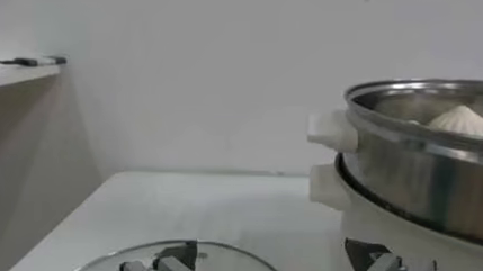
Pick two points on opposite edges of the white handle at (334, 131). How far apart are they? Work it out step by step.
Actual size ~ 4.3 cm
Edge pixels: (307, 131), (356, 131)
Apparent size = 356 - 307 = 49 px
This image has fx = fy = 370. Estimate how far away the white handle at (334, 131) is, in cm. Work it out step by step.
Distance from the camera = focal length * actual size / apparent size = 370 * 4.3 / 49 = 32.5 cm
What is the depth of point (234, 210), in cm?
59.5
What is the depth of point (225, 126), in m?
0.71
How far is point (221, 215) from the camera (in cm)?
57.9
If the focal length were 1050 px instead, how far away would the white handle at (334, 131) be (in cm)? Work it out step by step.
Distance from the camera = focal length * actual size / apparent size = 1050 * 4.3 / 49 = 92.1 cm
